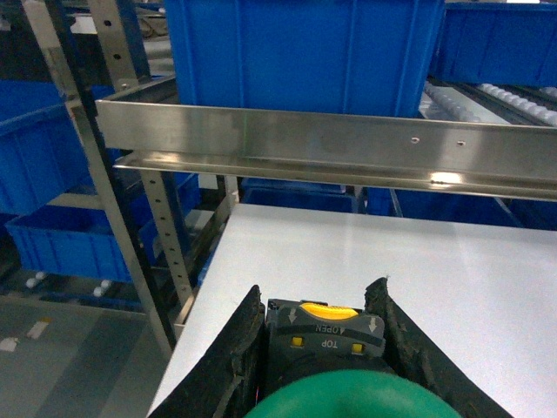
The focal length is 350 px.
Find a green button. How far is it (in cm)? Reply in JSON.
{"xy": [335, 394], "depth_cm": 5.9}
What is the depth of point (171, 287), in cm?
102.9
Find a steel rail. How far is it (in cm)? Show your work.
Location: (331, 144)
Opposite edges: (324, 182), (328, 113)
Size in the image = √((328 - 324)² + (182 - 113)²) = 69 px
True size ≈ 10.1 cm
Depth = focal length · true size / size in the image = 350 · 10.1 / 69 = 51.2 cm
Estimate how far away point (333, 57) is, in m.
0.439
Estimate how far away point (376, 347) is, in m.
0.080
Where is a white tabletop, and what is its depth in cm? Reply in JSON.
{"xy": [365, 252], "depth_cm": 51.2}
